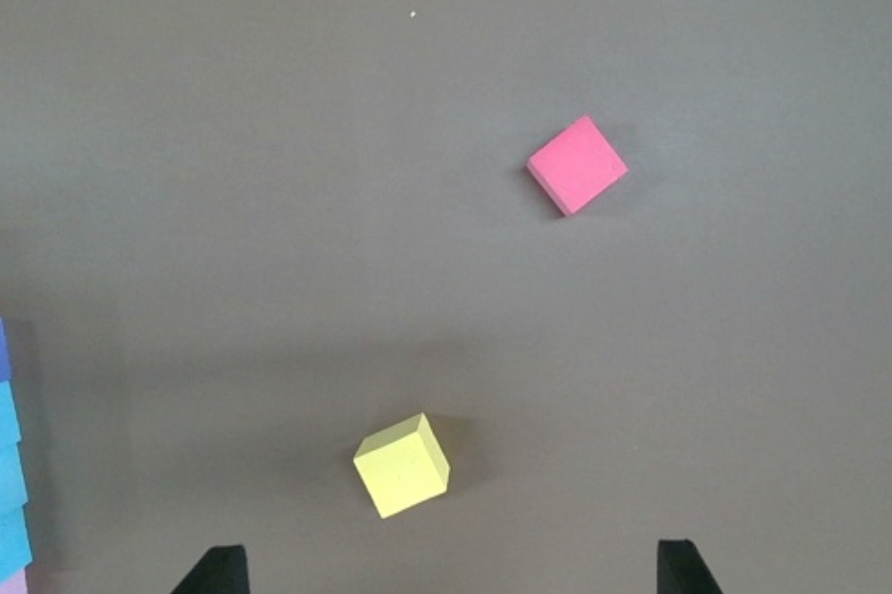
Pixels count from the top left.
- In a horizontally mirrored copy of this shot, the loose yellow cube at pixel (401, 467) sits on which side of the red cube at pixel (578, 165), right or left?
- Right.
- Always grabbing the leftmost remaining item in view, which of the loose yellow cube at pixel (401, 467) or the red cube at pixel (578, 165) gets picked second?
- The red cube.
